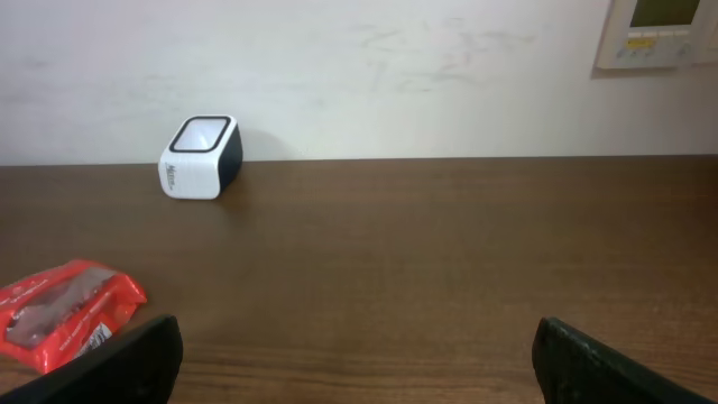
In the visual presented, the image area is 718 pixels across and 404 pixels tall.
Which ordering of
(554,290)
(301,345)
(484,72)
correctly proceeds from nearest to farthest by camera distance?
(301,345) → (554,290) → (484,72)

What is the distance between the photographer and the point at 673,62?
0.536 meters

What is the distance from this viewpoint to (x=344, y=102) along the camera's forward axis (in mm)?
595

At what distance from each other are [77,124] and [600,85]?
0.873 m

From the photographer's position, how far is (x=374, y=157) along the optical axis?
639 millimetres

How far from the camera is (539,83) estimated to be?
0.567 m

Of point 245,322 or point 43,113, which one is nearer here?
point 245,322

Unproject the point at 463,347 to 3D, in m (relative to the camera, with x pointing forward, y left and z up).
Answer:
(0.290, -0.086, -0.117)

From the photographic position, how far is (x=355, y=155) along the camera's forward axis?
25.18 inches

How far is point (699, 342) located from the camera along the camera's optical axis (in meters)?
0.287

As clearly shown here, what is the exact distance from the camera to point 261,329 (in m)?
0.313

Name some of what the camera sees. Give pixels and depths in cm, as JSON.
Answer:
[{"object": "scanner", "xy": [201, 156], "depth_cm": 50.5}, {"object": "red snack packet", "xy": [65, 312], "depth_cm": 28.7}]

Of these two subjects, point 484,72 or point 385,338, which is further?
point 484,72

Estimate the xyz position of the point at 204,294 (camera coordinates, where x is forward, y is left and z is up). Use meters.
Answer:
(0.353, 0.147, -0.091)

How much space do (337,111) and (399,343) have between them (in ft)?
1.346

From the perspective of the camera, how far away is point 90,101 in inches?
24.02

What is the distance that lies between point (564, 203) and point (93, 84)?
2.450 feet

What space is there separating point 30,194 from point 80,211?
0.426 feet
